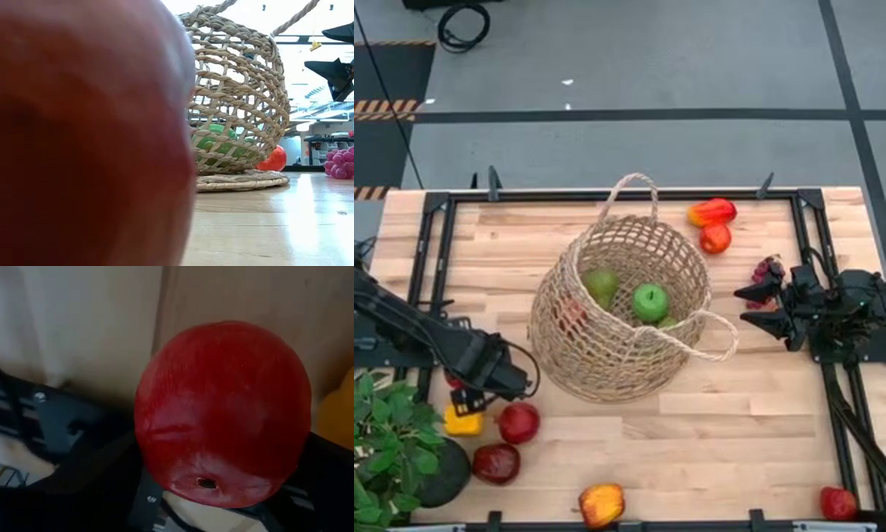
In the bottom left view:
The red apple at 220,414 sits 35 millimeters from the gripper's fingertips.
